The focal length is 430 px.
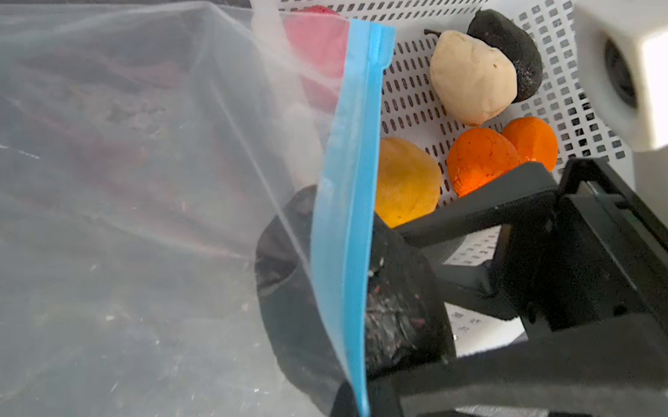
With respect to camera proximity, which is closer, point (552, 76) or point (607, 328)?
point (607, 328)

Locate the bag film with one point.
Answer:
(38, 190)

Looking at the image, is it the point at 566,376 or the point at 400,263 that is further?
the point at 400,263

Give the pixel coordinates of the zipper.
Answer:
[348,190]

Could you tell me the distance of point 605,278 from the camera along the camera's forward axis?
5.19 inches

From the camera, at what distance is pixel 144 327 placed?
26.5cm

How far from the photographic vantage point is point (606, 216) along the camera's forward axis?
0.467ft

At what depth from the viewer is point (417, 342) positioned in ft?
0.43

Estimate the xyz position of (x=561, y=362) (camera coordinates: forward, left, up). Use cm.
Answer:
(11.0, -5.8, -3.6)

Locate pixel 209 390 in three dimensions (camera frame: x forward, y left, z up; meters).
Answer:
(0.277, 0.073, -0.101)

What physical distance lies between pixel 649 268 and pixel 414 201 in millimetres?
180

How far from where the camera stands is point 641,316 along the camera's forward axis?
0.11 meters

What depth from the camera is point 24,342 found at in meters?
0.24

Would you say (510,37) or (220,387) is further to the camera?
(510,37)

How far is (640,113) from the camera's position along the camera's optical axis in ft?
0.29

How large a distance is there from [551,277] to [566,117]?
31.8cm

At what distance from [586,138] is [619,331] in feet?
1.21

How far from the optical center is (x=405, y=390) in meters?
0.12

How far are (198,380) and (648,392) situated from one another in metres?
0.24
